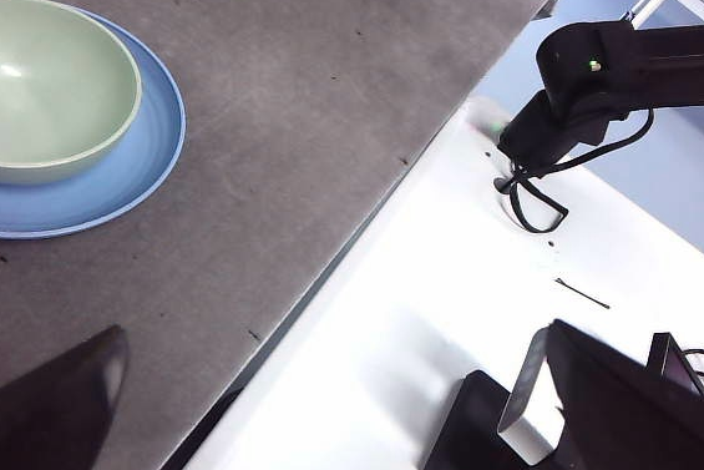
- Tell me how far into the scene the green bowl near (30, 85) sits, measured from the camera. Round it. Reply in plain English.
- Its depth is about 41 centimetres.
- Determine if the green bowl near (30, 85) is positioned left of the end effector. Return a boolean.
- true
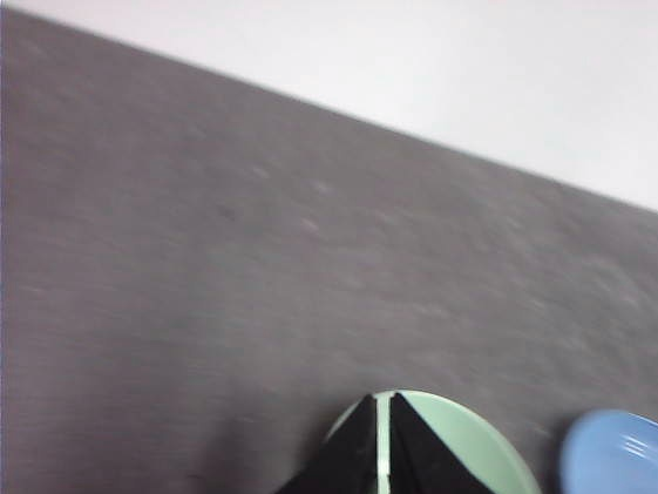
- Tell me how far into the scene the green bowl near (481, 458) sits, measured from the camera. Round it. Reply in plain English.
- Its depth is about 34 centimetres.
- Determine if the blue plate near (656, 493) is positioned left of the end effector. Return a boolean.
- false
